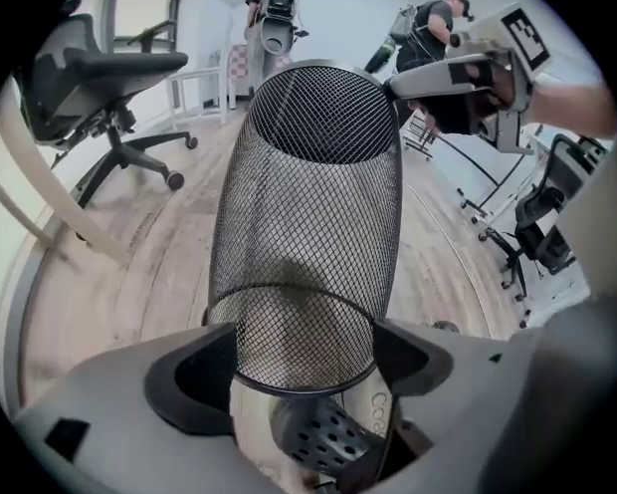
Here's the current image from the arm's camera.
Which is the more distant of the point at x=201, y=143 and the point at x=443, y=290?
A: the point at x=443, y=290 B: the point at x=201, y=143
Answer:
B
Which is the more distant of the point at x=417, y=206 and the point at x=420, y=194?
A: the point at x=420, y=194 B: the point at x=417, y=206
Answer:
A
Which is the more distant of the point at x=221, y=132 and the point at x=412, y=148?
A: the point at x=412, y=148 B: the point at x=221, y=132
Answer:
A
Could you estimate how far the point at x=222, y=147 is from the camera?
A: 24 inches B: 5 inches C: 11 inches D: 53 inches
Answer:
A
